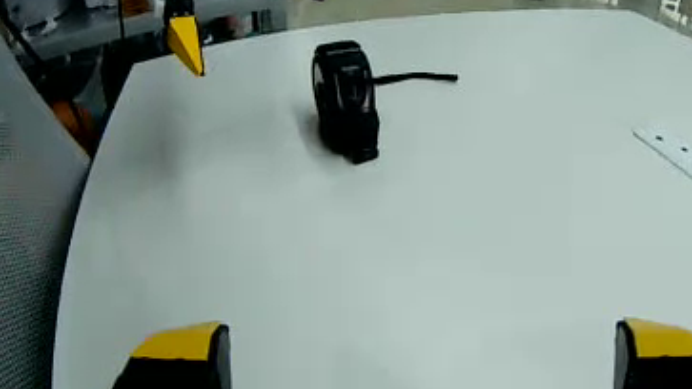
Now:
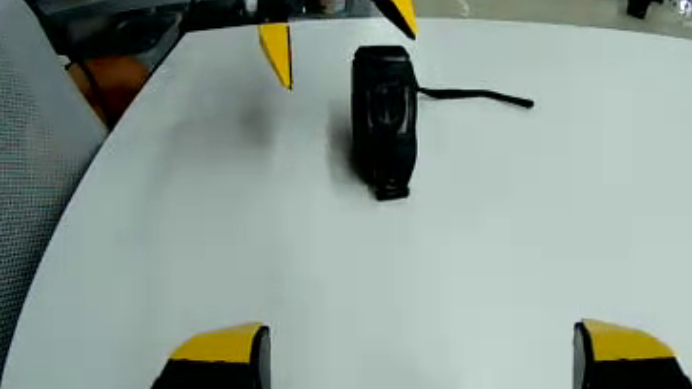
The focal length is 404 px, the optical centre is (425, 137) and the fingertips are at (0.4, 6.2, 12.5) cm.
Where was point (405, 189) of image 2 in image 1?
[376, 150]
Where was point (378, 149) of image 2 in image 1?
[349, 123]
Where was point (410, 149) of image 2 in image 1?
[374, 119]
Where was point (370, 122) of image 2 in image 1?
[340, 101]
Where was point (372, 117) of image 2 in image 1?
[342, 96]
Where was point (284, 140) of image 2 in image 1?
[260, 136]
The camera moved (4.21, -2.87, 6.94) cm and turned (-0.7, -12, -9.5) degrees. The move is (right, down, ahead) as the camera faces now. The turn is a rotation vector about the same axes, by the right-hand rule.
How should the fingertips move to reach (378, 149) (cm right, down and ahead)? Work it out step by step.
Same point in image 1: (349, 123)
Lens distortion: small
Corrected for the turn = (349, 123) rotated by (0.7, 12, 9.5) degrees = (438, 113)
Disparity in x = 438 - 378 = 60 px
Pixels from centre = 438 - 425 = 13 px
Depth = (focal length * move right - pixels from centre * move ahead) / disparity = (404 * 4.21 - 13 * 6.94) / 60 = (1700.84 - 90.22) / 60 = 1610.62 / 60 = 26.8 cm
Right of the camera = (x - centre x) * depth / focal length = (378 - 425) * 26.8 / 404 = -3.1 cm
Down from the camera = (y - centre y) * depth / focal length = (149 - 137) * 26.8 / 404 = 0.8 cm
Offset = (right, down, depth) - fingertips = (-3.1, 0.8, 26.8) - (0.4, 6.2, 12.5) = (-3.5, -5.4, 14.3) cm
Between the fingers? no
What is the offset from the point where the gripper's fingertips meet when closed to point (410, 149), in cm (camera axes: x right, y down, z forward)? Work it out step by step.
Same point in image 1: (374, 119)
Lens distortion: small
Corrected for the turn = (374, 119) rotated by (0.7, 12, 9.5) degrees = (463, 113)
Disparity in x = 463 - 410 = 53 px
Pixels from centre = 463 - 425 = 38 px
Depth = (focal length * move right - pixels from centre * move ahead) / disparity = (404 * 4.21 - 38 * 6.94) / 53 = (1700.84 - 263.72) / 53 = 1437.12 / 53 = 27.1 cm
Right of the camera = (x - centre x) * depth / focal length = (410 - 425) * 27.1 / 404 = -1.0 cm
Down from the camera = (y - centre y) * depth / focal length = (149 - 137) * 27.1 / 404 = 0.8 cm
Offset = (right, down, depth) - fingertips = (-1.0, 0.8, 27.1) - (0.4, 6.2, 12.5) = (-1.4, -5.4, 14.6) cm
Between the fingers? no
